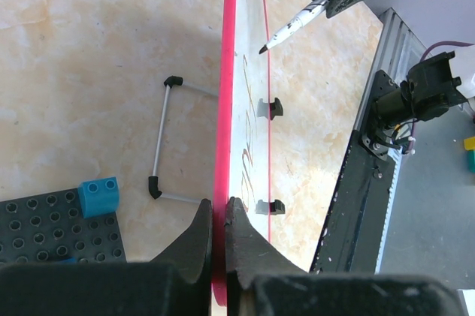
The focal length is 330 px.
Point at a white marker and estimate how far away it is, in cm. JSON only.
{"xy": [315, 8], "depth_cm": 22.2}
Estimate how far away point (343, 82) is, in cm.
60.1
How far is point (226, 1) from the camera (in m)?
0.173
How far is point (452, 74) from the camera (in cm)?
48.2
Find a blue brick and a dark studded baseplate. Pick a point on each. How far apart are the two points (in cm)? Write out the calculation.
Blue brick: at (98, 191), depth ≈ 29.8 cm
Dark studded baseplate: at (34, 228), depth ≈ 29.2 cm
Gap in the image plane ≈ 6.5 cm
Depth gap = 29.8 - 29.2 = 0.6 cm
Total distance = √(gap in the image plane² + depth gap²) = √(6.5² + 0.6²) = 6.5 cm
